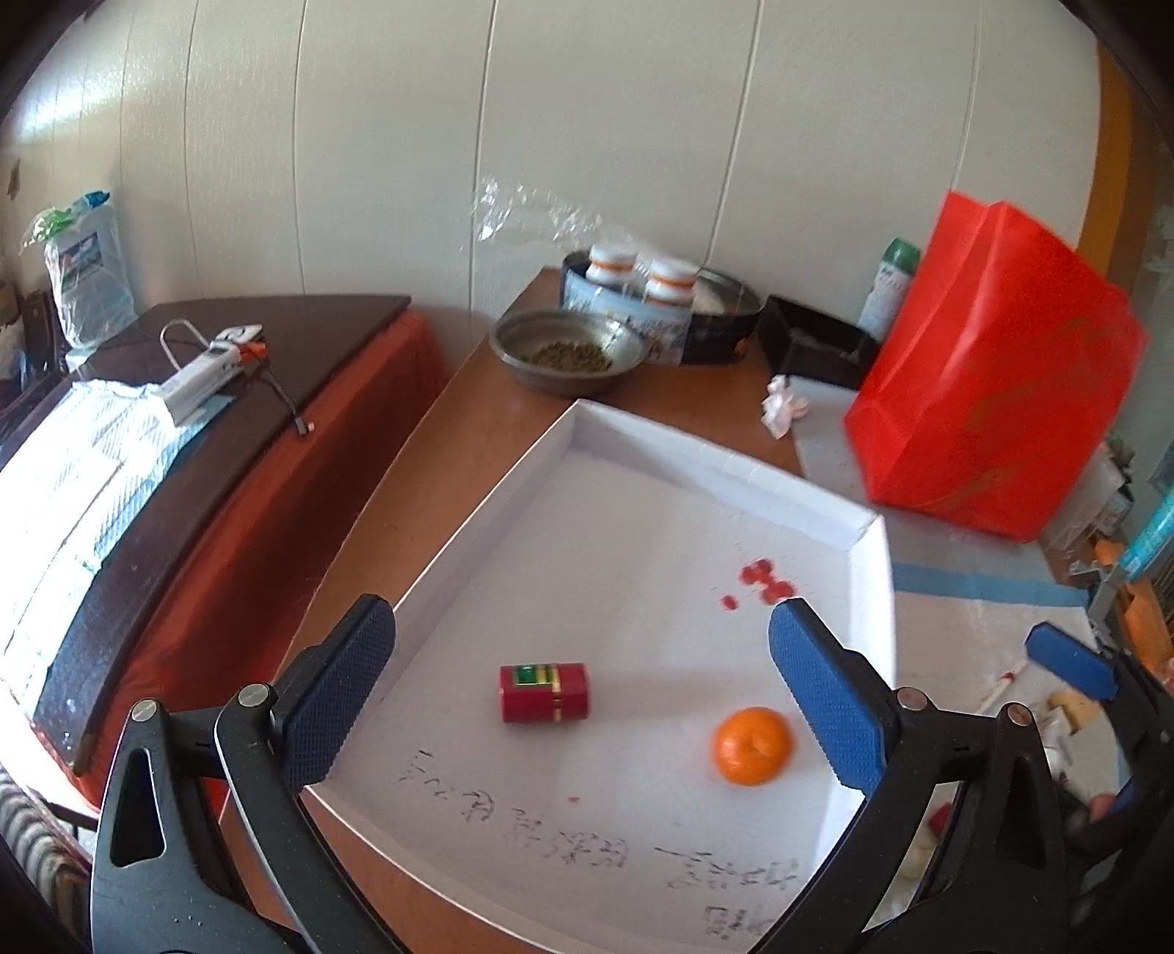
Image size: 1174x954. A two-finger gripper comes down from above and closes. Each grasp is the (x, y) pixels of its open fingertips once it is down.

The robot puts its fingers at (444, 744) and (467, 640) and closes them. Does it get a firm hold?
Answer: No

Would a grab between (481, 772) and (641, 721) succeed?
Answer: No

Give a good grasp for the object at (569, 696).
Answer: [[539, 658], [546, 746]]

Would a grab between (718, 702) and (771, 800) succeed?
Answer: Yes

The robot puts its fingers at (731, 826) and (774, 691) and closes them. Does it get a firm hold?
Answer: Yes

